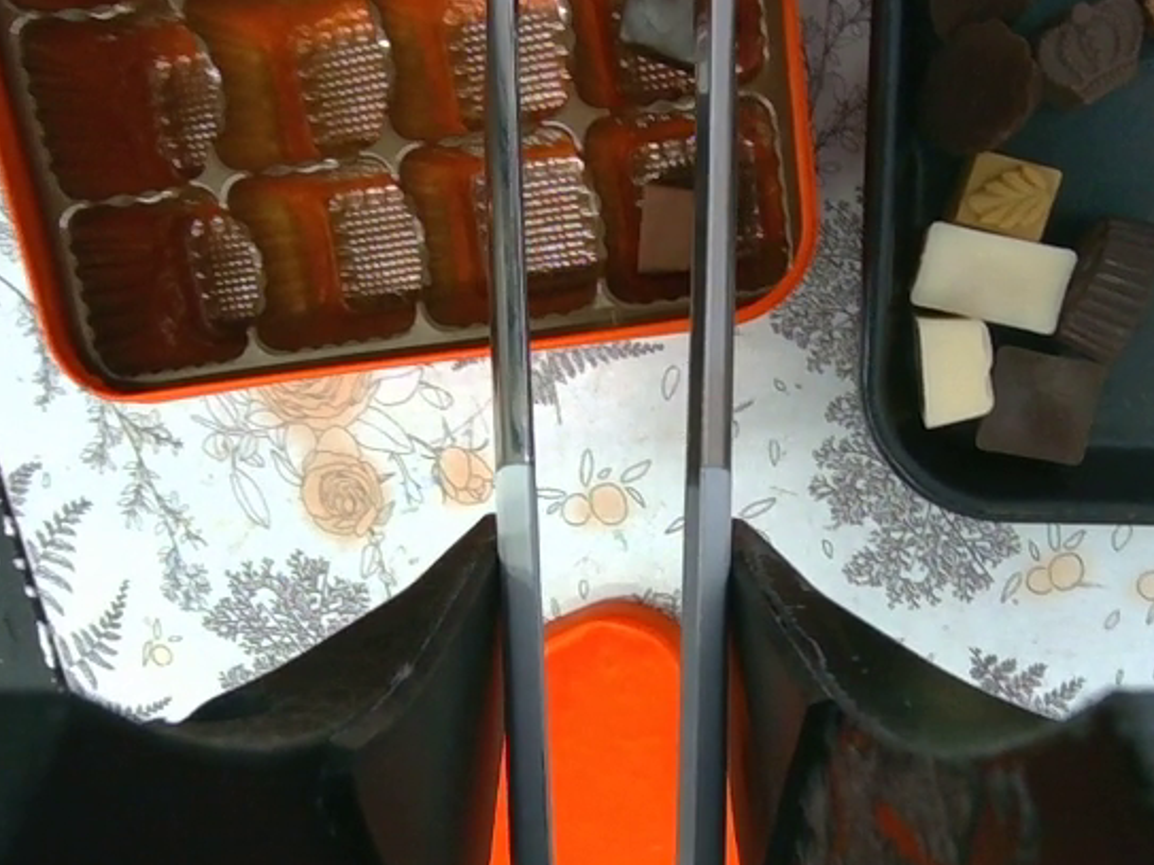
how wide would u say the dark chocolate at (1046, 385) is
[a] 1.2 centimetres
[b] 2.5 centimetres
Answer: [b]
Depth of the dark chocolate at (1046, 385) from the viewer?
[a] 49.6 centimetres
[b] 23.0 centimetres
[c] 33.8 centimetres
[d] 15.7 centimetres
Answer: [b]
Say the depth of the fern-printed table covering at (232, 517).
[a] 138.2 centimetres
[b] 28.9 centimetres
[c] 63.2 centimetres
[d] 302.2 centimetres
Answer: [b]
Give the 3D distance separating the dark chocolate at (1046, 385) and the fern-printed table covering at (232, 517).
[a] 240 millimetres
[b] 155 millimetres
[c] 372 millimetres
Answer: [a]
